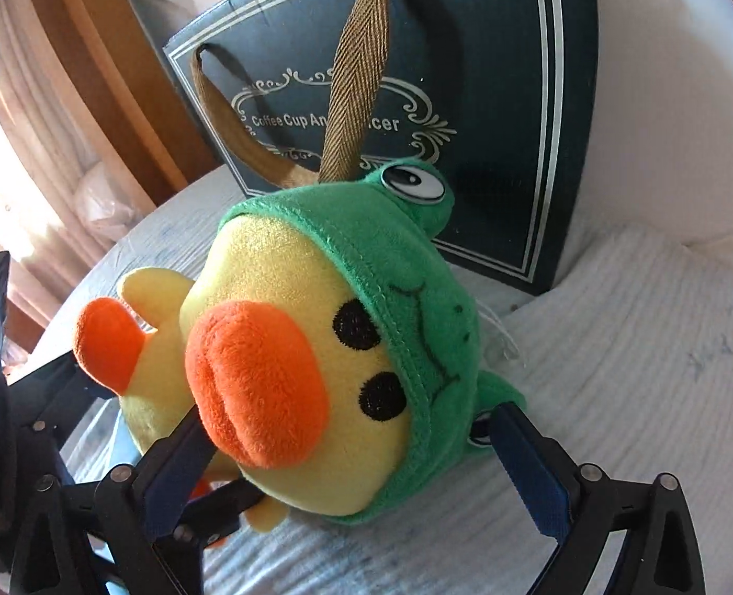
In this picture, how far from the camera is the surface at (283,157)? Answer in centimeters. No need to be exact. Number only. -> 20
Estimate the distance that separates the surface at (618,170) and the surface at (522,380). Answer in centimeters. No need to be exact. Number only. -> 16
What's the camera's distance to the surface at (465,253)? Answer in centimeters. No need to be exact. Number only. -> 17
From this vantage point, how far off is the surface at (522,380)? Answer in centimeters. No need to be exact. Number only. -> 14
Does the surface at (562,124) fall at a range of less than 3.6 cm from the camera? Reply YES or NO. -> NO
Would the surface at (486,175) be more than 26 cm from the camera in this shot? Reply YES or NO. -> NO
